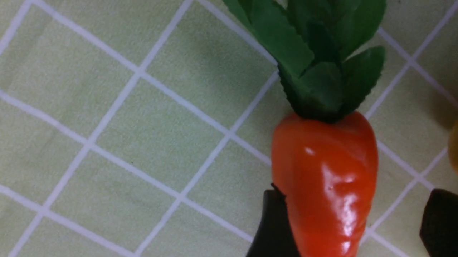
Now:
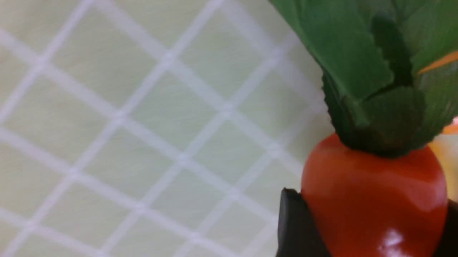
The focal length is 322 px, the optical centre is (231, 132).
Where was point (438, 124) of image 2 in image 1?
on the gripper
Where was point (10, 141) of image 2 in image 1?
[67, 223]
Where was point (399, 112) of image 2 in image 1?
on the gripper
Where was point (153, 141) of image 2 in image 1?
[224, 220]
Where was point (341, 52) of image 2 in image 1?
on the gripper
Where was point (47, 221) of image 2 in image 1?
out of view
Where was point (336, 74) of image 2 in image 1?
on the gripper
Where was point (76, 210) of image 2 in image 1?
out of view
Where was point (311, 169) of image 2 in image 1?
on the gripper
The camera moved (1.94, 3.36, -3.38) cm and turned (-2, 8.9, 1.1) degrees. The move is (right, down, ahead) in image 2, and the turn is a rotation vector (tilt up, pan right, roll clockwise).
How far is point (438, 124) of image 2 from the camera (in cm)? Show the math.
In image 1: it moves with the camera, so can't triangulate
Depth by eye: about 7.6 cm
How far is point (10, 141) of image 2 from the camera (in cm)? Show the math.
In image 1: (67, 223)
Lens distortion: small
Corrected for the turn = (67, 223) rotated by (2, -8.9, -1.1) degrees = (2, 223)
Shift in y = 223 - 141 = 82 px
Pixels from centre = 223 - 132 = 91 px
Depth = (focal length * move down - pixels from centre * move ahead) / shift = (322 * 3.36 - 91 * (-3.38)) / 82 = (1081.92 - (-307.58)) / 82 = 1389.5 / 82 = 16.9 cm
